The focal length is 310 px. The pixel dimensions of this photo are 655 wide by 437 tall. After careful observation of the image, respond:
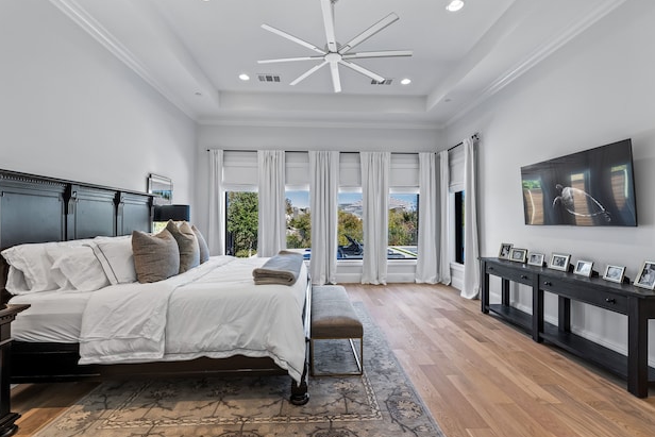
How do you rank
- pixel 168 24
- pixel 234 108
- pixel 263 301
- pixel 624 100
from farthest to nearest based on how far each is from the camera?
1. pixel 234 108
2. pixel 168 24
3. pixel 624 100
4. pixel 263 301

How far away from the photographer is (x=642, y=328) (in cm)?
219

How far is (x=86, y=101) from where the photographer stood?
10.1ft

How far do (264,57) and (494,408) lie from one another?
183 inches

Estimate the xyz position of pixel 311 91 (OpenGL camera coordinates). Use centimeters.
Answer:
(-29, 220, -541)

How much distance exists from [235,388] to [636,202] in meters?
3.61

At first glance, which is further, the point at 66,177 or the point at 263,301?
the point at 66,177

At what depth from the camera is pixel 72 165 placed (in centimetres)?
293

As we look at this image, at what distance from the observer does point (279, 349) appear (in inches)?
82.4

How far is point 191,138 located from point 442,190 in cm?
487

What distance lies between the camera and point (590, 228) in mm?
3056

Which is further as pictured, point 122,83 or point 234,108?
point 234,108

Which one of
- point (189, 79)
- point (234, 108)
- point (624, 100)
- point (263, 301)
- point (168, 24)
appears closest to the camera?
point (263, 301)

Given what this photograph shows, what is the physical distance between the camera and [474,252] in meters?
4.97

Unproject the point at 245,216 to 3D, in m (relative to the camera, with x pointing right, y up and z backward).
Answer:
(-1.65, 0.04, -6.24)

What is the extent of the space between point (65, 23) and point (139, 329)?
282cm

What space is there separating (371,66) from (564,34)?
2.26m

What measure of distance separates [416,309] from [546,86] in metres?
3.21

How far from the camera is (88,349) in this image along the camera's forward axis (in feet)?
6.92

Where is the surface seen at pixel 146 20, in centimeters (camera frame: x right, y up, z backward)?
(-181, 198, -312)

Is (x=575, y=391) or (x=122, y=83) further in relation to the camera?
(x=122, y=83)

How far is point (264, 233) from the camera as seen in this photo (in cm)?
595

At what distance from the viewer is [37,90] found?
8.38 feet
